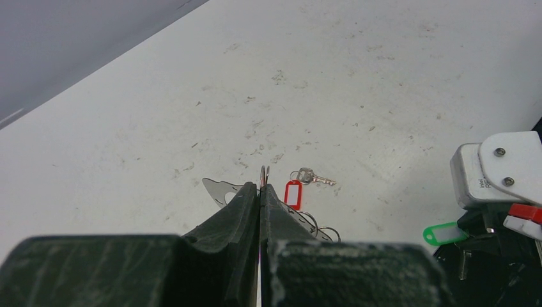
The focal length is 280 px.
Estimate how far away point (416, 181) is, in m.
0.356
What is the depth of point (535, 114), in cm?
37.6
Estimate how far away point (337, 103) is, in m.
0.446
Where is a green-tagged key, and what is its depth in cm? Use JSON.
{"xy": [445, 233], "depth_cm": 31.7}
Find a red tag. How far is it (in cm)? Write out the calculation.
Position in the image: (292, 195)
Edges: (292, 207), (294, 179)
Size in pixels = √((294 − 292)² + (207 − 179)²) = 28 px
Physical size ≈ 3.9 cm
Distance = focal length × physical size / size in pixels = 280 × 3.9 / 28 = 39.0 cm
